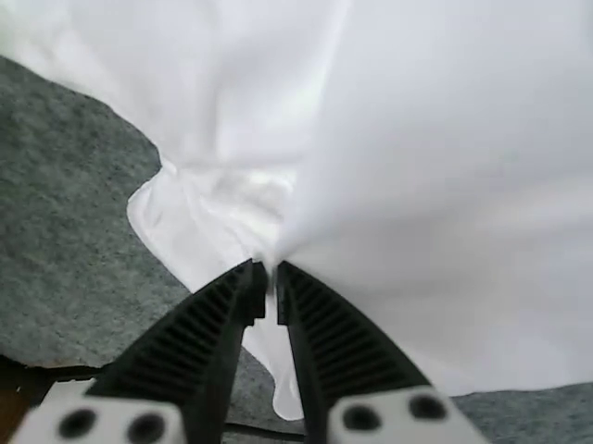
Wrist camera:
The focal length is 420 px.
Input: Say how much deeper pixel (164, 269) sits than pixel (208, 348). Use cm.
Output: 8.2 centimeters.
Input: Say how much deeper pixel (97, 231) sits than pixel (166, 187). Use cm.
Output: 2.7 centimeters.
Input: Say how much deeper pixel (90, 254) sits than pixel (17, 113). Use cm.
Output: 3.9 centimeters.
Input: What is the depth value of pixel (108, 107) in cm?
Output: 12.9 centimeters.
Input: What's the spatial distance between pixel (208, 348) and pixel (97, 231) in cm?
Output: 9.6 centimeters.
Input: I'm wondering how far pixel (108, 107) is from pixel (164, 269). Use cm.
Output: 7.1 centimeters.
